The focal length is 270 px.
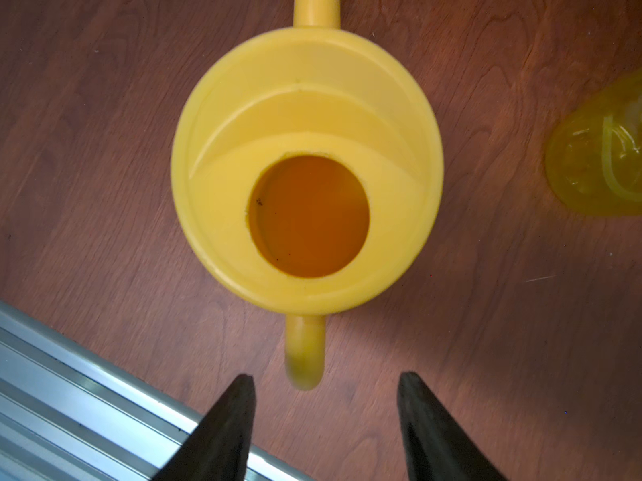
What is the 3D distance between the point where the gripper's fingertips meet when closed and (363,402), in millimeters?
133

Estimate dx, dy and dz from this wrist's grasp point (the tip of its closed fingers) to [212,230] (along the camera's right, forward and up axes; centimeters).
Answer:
(-3.8, -0.9, 5.2)

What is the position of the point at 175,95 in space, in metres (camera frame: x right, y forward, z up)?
(-0.119, 0.225, 0.111)

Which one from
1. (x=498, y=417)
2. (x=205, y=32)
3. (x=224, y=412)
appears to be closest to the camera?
(x=224, y=412)

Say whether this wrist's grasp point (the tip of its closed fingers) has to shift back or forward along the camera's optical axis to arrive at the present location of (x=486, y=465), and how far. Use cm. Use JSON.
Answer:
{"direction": "back", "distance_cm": 3.9}

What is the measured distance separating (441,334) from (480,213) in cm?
9.6

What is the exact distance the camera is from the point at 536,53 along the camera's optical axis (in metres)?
0.219

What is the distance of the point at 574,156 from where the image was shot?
0.189 meters

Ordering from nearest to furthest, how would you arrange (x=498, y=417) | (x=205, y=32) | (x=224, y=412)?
(x=224, y=412) < (x=498, y=417) < (x=205, y=32)

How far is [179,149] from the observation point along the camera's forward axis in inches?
3.39

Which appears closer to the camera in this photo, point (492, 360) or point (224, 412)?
point (224, 412)

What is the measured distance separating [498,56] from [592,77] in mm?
79

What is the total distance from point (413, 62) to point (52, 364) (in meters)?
0.363

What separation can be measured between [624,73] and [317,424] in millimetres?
363

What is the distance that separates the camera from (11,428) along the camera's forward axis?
0.211 metres

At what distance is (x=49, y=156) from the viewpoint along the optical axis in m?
0.224

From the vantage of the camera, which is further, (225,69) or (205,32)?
(205,32)

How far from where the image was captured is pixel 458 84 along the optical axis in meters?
0.220

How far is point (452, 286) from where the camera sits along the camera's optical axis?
0.211 metres

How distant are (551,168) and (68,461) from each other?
42.3 cm

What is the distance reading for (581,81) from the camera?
0.216m

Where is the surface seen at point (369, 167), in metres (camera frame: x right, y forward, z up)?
(0.018, 0.097, 0.025)

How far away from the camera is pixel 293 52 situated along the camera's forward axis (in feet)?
0.310

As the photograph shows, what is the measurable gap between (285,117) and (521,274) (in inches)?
8.52

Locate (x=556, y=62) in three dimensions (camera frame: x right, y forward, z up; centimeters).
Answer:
(19.8, 21.8, 13.9)

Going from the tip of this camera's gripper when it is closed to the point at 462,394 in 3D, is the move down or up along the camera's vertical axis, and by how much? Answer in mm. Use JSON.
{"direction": "down", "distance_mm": 62}
